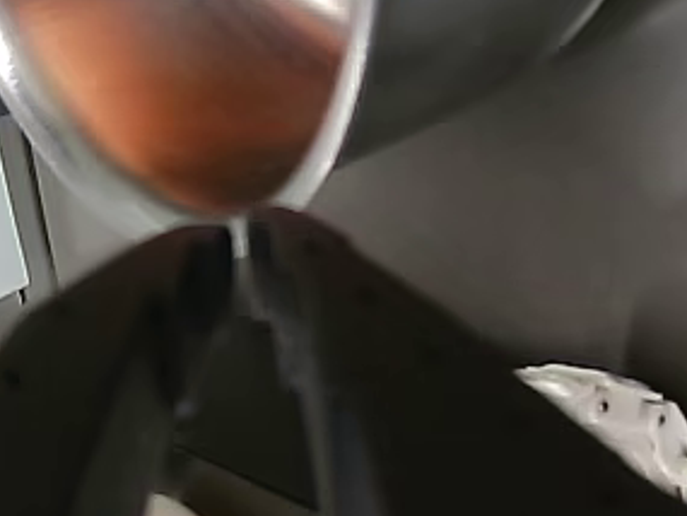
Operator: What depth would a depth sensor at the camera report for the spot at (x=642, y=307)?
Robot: roughly 0.269 m
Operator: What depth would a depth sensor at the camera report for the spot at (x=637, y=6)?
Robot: roughly 0.236 m
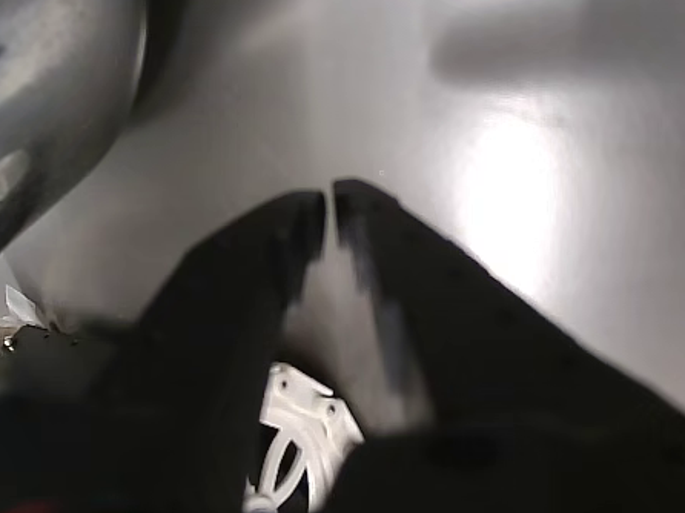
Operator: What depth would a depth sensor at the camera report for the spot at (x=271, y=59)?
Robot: roughly 0.159 m
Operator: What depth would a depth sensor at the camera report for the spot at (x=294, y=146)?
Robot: roughly 0.174 m
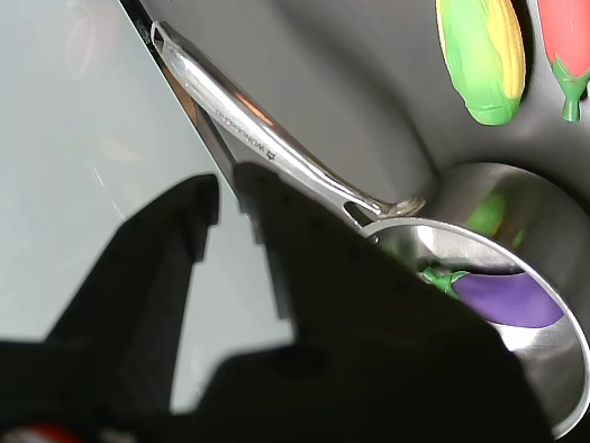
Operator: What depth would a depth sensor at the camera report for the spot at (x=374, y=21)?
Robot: roughly 0.327 m
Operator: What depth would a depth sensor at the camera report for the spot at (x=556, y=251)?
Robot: roughly 0.239 m
